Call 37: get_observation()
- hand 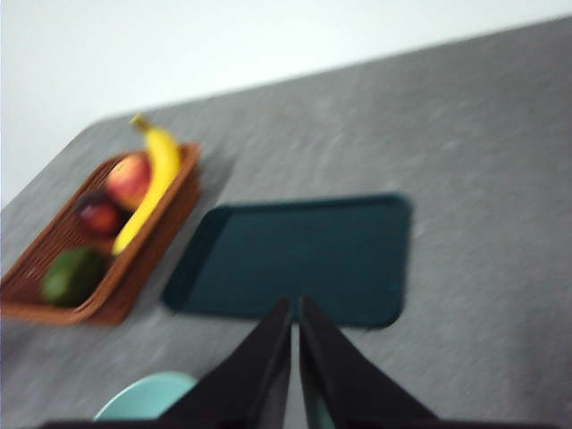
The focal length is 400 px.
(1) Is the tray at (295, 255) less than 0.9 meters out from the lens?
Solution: yes
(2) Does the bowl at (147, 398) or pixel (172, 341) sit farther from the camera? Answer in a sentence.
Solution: That would be pixel (172, 341).
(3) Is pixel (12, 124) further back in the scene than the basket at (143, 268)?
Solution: yes
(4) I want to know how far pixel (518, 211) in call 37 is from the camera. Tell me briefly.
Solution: Maybe 0.375 meters.
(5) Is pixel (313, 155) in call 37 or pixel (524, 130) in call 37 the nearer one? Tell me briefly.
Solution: Looks like pixel (524, 130) in call 37.
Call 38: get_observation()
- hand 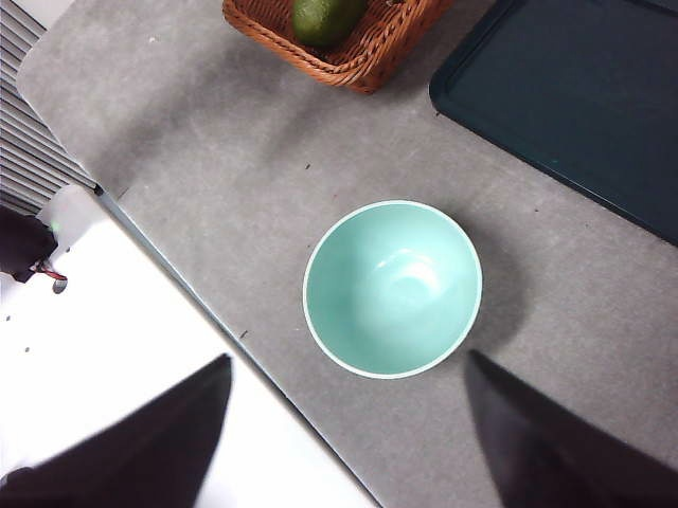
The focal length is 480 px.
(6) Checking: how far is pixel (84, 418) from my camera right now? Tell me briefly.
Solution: Estimated at 0.425 meters.
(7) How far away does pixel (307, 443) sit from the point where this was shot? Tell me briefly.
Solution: About 0.351 meters.
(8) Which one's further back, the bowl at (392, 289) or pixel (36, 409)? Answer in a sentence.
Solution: Pixel (36, 409) sits farther back.
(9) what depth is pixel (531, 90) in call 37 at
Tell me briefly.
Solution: Close to 0.488 meters.
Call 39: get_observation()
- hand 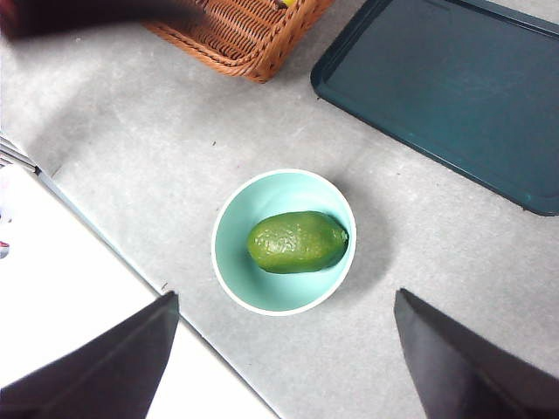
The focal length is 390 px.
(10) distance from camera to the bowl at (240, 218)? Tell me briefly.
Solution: Estimated at 0.354 meters.
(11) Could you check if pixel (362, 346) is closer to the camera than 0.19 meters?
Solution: no
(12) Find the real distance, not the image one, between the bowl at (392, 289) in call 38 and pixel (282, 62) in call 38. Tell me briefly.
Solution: Looks like 0.275 meters.
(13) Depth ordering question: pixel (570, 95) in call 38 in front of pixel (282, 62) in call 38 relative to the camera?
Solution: yes
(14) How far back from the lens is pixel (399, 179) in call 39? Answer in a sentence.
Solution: It's 0.359 meters away.
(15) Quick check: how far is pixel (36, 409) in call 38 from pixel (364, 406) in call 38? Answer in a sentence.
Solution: That's roughly 0.323 meters.
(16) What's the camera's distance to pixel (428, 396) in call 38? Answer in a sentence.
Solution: The depth is 0.334 meters.
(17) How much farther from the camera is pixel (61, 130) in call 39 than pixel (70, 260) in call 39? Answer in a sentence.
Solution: That's about 0.074 meters.
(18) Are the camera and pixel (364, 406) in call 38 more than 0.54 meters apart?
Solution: no
